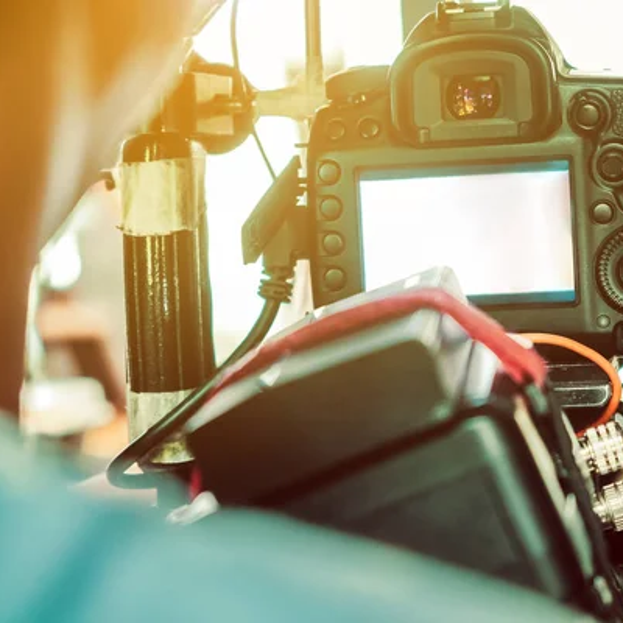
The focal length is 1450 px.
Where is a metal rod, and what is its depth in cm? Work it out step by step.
Pixel: (165, 279)
Edges: (162, 133), (165, 460)
Apparent size = sqrt((165 - 162)**2 + (460 - 133)**2) = 327 px
Actual size ~ 11.4 cm
Distance = focal length * actual size / apparent size = 1450 * 11.4 / 327 = 50.6 cm
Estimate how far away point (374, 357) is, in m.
0.316
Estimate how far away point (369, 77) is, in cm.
60.2
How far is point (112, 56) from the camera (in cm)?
31.9
